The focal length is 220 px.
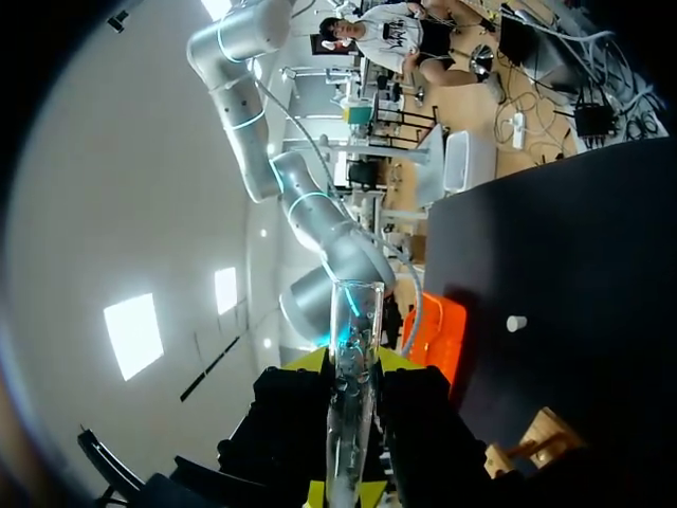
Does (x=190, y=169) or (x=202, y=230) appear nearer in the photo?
(x=190, y=169)

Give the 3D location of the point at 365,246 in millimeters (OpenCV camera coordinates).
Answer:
(25, -30, 359)

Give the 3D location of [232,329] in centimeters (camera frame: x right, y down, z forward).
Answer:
(-181.6, 100.0, 304.0)

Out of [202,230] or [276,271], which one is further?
[276,271]

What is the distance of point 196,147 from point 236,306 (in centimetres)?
244.4

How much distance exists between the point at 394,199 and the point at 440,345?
381.6 cm

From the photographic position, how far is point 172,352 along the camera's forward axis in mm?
1597

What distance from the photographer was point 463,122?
1472mm

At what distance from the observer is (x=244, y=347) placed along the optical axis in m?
3.444

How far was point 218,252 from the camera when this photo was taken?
268.4 centimetres

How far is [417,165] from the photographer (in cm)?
242.3

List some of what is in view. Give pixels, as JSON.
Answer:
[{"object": "test tube", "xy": [355, 318]}]

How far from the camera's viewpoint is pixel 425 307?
1.680 ft

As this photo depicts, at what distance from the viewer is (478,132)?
1.293 metres

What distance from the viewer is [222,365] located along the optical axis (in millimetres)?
2597

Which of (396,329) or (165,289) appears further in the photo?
(396,329)

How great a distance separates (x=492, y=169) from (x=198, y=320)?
3165 mm

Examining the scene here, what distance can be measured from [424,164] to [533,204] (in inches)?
89.01
